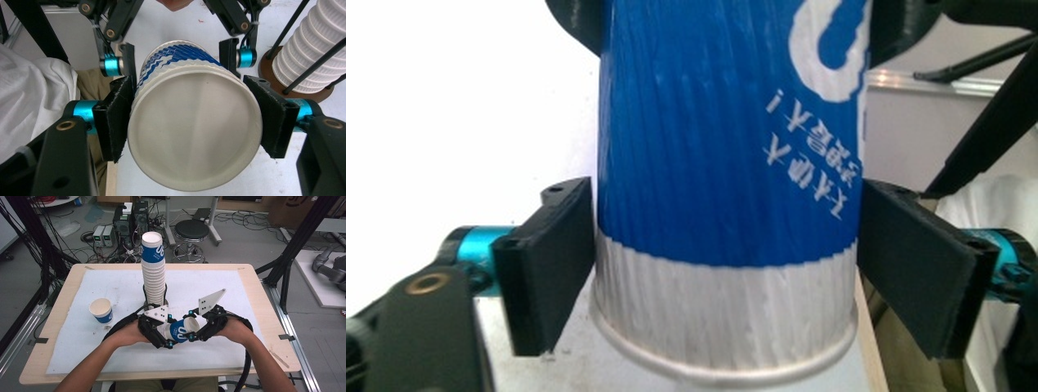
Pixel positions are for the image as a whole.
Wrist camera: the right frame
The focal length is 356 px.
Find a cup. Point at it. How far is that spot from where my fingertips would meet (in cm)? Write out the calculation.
Where the fingertips would meet: at (722, 219), depth ≈ 11.4 cm
Cup: at (730, 163), depth ≈ 7.0 cm
Ahead = object depth - fingertip depth = 7.0 - 11.4 = -4.4 cm
Right of the fingertips ≈ -0.2 cm
Down from the fingertips ≈ -1.4 cm
Straight-line distance = sqrt(ahead^2 + right^2 + down^2) = sqrt((-4.4)^2 + (-0.2)^2 + (-1.4)^2) = 4.6 cm
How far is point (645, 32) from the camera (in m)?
0.07
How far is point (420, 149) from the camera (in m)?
0.24
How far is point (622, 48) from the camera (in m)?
0.07
